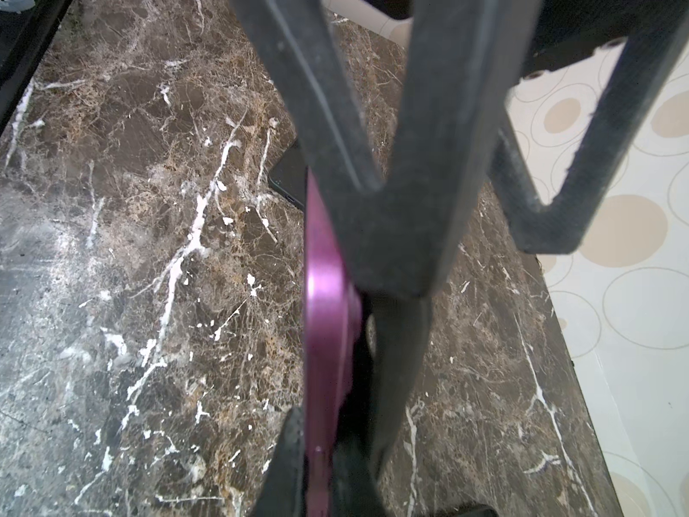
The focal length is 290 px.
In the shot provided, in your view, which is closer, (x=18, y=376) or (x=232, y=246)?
(x=18, y=376)

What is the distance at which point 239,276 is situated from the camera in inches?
10.70

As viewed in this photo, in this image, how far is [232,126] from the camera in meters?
0.331

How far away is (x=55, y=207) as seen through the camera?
218 millimetres

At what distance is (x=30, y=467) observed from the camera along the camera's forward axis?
0.542ft

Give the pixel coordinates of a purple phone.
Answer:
(325, 308)

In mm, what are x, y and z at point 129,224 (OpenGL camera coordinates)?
(-192, 29, -241)

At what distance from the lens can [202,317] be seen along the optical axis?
0.799ft

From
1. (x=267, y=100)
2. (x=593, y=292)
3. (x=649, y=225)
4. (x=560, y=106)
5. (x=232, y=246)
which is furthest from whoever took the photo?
(x=560, y=106)

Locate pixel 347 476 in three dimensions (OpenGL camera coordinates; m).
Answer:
(0.000, -0.045, -0.065)

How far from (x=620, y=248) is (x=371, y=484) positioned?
58.5 cm

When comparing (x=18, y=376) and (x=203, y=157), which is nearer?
(x=18, y=376)

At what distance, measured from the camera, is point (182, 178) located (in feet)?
0.915

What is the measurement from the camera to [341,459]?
2.74 inches

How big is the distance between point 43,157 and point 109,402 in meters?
0.203

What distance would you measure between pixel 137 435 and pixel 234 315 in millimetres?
106

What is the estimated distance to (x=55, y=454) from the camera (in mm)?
172

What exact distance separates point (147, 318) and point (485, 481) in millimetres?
368
